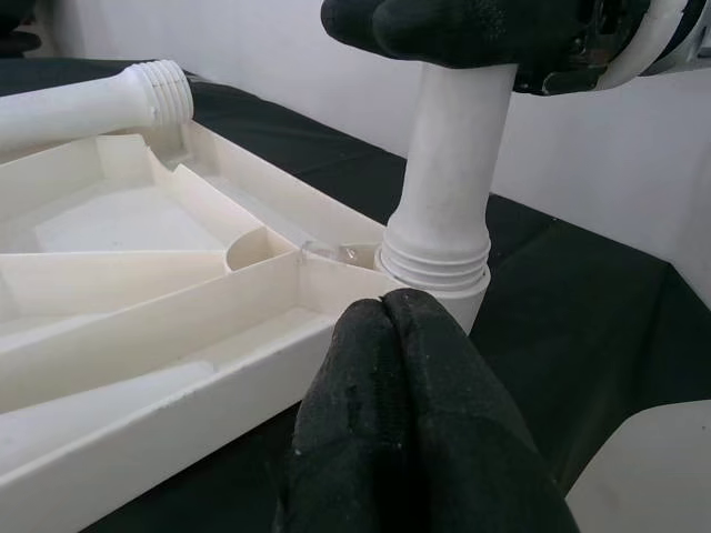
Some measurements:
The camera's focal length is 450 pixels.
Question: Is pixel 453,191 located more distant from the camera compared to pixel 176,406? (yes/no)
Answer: Yes

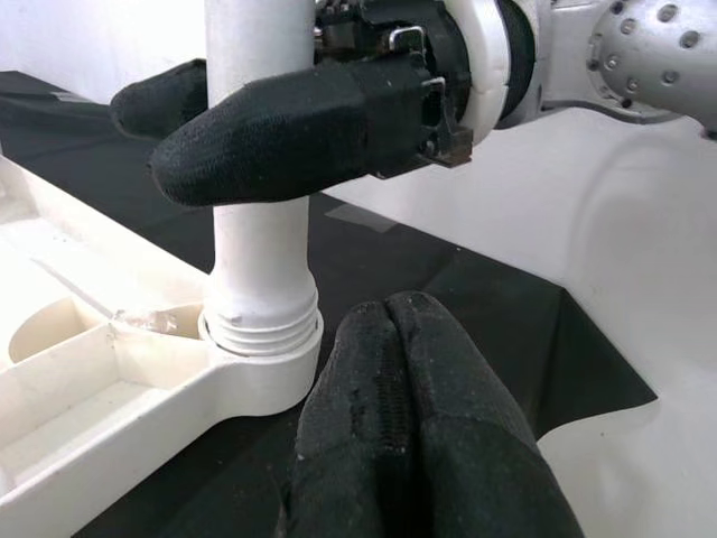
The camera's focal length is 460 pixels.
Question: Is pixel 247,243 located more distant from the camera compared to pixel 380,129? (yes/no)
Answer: Yes

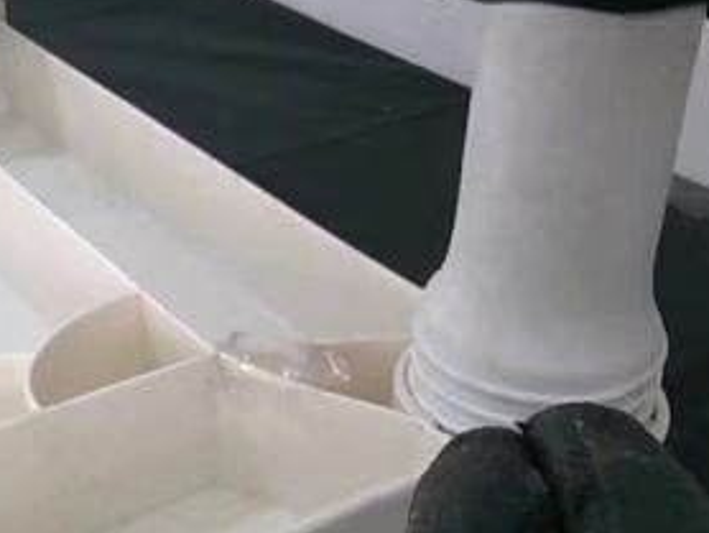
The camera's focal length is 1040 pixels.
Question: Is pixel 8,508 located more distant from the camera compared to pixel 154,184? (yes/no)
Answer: No

